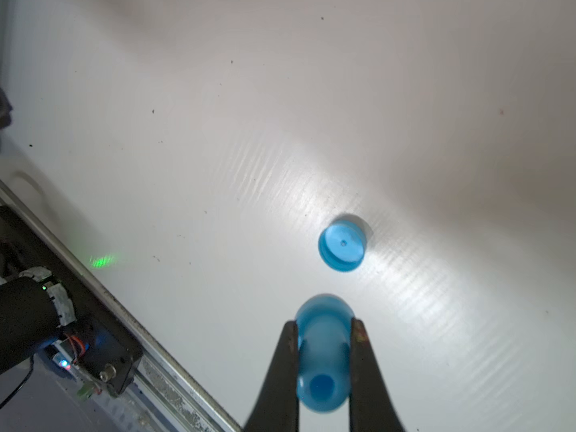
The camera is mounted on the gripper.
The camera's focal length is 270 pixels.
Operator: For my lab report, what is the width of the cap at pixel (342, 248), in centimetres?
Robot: 2.6 cm.
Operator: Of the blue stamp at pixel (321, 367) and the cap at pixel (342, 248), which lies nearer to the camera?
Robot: The blue stamp.
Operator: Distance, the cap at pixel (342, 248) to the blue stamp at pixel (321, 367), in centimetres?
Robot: 7.1 cm.
